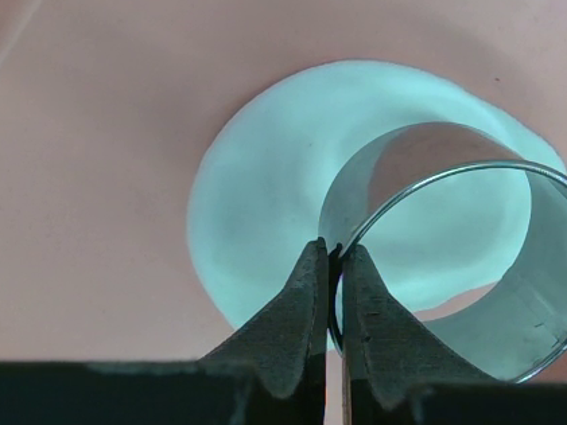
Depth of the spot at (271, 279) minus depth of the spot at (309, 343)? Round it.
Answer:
~10 cm
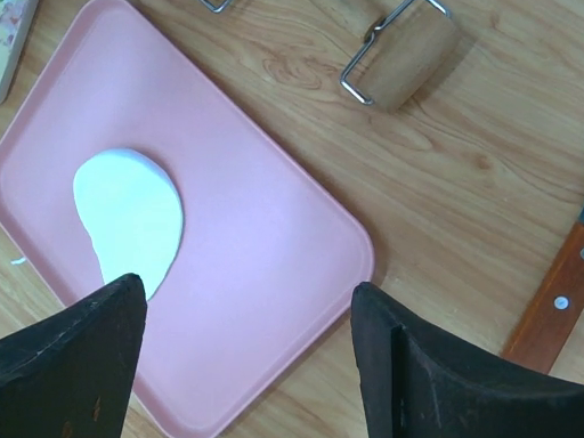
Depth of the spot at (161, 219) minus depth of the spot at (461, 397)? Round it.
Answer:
~30 cm
